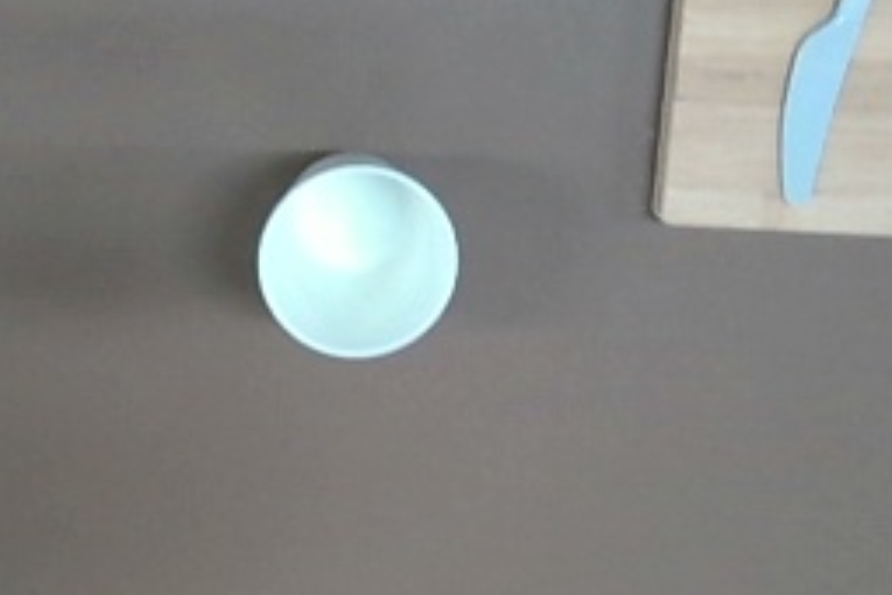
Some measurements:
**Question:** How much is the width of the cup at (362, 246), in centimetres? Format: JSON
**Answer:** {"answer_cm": 7.7}

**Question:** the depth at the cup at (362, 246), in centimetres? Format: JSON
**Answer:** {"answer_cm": 55.2}

